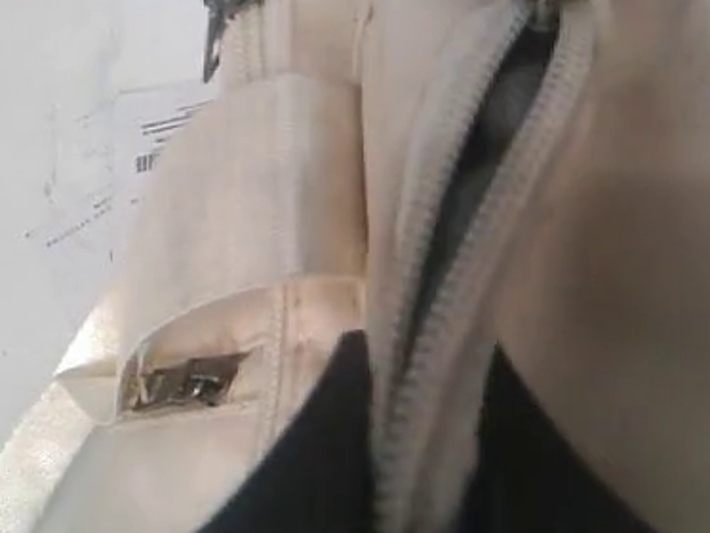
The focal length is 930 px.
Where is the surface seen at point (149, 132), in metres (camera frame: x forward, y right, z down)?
(0.365, -0.080, -0.052)

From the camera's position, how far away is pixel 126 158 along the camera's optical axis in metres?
0.359

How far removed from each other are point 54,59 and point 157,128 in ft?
0.235

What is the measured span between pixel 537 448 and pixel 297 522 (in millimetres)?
24

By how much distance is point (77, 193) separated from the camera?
35.4 cm

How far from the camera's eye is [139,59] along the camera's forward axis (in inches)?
15.39

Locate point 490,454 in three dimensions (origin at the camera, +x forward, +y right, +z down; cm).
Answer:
(8.9, 1.2, 1.7)

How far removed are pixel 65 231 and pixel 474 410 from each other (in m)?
0.274

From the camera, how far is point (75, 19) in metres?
0.416

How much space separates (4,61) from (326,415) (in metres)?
0.359

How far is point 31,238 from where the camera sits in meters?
0.345

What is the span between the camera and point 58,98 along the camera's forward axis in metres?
0.387

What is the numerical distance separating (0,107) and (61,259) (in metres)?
0.093

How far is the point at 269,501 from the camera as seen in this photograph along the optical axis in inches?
3.25

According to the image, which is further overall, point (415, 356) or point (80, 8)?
point (80, 8)

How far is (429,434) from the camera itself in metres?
0.092

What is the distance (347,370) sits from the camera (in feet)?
0.347

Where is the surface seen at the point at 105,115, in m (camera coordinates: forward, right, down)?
(0.375, -0.099, -0.060)
